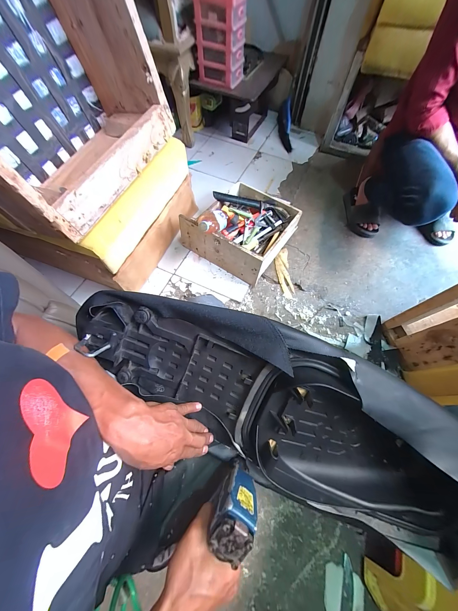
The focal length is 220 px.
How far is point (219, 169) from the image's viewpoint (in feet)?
3.711

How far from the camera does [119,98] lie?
64.5 centimetres

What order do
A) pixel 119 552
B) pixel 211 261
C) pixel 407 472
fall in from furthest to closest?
1. pixel 211 261
2. pixel 407 472
3. pixel 119 552

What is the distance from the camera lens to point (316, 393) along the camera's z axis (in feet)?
1.111

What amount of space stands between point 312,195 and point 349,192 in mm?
173

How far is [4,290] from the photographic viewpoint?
26.5cm

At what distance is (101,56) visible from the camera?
554 millimetres

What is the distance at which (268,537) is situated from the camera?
545 mm

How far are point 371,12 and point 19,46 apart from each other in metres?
1.338

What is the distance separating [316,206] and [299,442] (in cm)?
102.9

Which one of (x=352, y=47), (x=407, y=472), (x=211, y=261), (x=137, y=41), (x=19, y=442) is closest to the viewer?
(x=19, y=442)

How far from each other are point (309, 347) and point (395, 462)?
277 mm

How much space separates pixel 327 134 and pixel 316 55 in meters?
0.359

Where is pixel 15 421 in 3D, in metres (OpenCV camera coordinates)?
(-0.183, 0.099, 0.187)

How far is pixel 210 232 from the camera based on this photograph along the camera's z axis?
0.738 m

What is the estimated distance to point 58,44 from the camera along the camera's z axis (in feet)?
1.773

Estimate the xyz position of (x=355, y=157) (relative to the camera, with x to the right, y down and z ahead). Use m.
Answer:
(0.674, -0.791, 1.165)

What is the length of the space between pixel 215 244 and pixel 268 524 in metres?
0.833

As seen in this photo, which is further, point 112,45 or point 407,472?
point 112,45

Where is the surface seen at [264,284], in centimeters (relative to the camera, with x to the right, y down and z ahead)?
(14.4, -8.3, 86.9)

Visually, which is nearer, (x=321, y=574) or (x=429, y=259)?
(x=321, y=574)

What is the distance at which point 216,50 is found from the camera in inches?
34.93
